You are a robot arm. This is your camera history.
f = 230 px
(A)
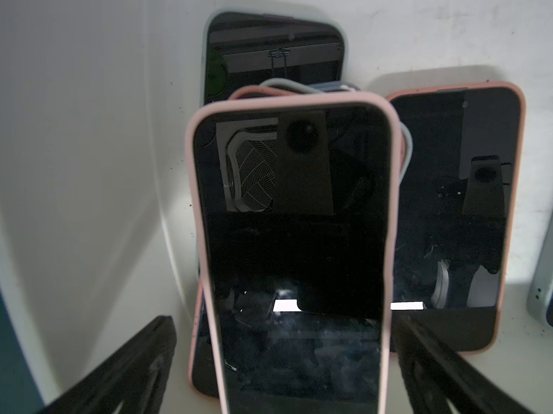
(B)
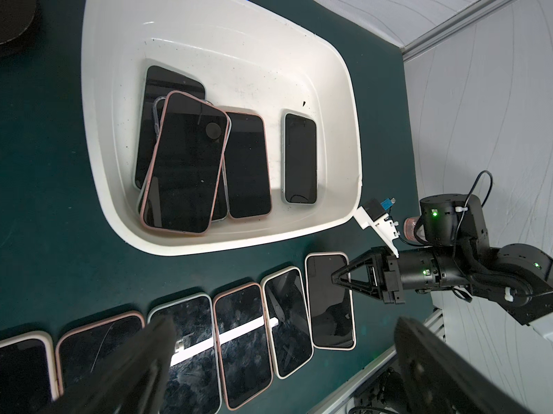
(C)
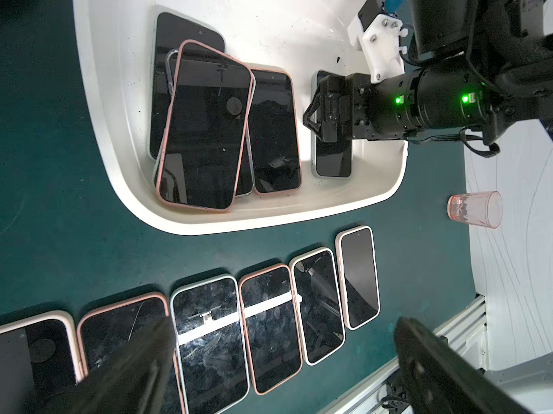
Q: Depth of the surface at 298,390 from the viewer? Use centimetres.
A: ~33.9 cm
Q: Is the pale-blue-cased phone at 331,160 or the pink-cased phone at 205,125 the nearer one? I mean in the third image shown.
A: the pink-cased phone
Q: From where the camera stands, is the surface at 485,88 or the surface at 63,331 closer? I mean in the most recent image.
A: the surface at 485,88
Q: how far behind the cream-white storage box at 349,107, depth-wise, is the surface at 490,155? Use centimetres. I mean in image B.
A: ~14.5 cm
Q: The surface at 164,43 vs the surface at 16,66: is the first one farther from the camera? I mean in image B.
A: yes
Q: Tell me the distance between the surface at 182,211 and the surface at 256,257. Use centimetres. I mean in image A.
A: ~7.4 cm
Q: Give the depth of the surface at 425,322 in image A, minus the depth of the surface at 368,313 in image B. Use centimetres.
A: -35.0 cm
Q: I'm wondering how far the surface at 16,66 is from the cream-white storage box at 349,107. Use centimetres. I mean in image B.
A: ~40.7 cm
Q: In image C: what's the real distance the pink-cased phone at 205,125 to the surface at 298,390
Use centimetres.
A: ~35.5 cm
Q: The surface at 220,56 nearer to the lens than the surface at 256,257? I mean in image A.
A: no
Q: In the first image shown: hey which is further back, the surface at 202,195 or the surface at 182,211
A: the surface at 182,211
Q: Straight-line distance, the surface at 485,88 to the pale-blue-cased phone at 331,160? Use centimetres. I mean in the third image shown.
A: ~20.4 cm
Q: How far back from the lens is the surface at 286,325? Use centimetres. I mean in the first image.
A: ~9.5 cm
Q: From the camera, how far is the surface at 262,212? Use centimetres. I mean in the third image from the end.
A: ~9.0 cm
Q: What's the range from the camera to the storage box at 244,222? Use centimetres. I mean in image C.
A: ~21.2 cm
